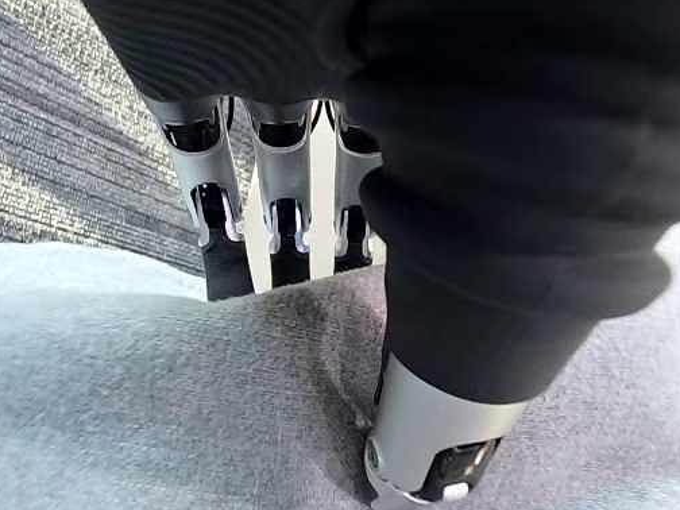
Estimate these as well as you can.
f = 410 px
Where along the depth axis is pixel (625, 127), counting from the camera in centimeters? A rough figure will do. 5 centimeters
i need the depth for pixel (367, 149)
(Unit: centimeters) A rough figure will do. 13 centimeters
Estimate depth: pixel (209, 499). (Unit: centimeters) A rough figure will do. 9 centimeters
pixel (404, 201) further than 15 centimeters from cam no
I want to know how far pixel (68, 420) is from the camera. (Unit: centimeters) A rough figure will do. 10 centimeters
Can you tell how far pixel (393, 483) is from the camera in centimeters? A rough figure will do. 8 centimeters
From pixel (367, 149), how far is pixel (68, 420) in centimeters? A rough figure will do. 11 centimeters
What distance separates pixel (475, 382) from the camera in centimeters? A rough figure will do. 7 centimeters
